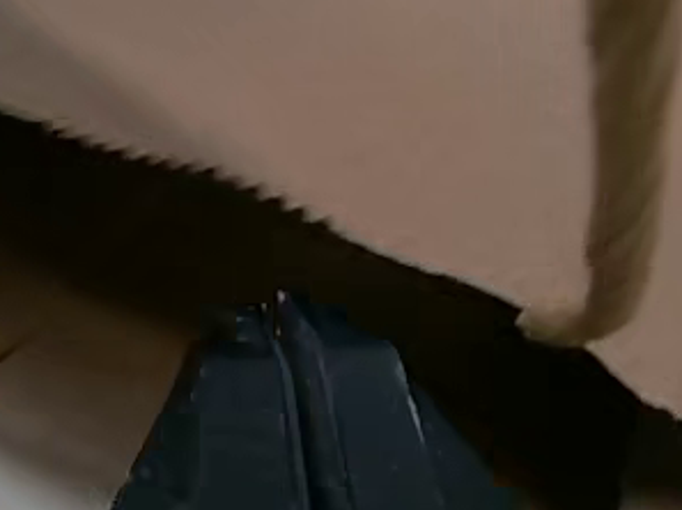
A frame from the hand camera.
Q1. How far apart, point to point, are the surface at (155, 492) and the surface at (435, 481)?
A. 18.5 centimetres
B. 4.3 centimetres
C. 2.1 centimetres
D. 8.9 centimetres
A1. C

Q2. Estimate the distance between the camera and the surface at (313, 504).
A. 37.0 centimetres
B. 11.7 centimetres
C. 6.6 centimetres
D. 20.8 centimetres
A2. C

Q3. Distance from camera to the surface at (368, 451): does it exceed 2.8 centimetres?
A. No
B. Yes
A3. B

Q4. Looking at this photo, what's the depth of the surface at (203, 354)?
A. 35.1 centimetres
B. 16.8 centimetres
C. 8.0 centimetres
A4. C

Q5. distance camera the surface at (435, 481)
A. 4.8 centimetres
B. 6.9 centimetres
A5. B

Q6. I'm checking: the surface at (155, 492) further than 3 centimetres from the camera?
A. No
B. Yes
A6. B

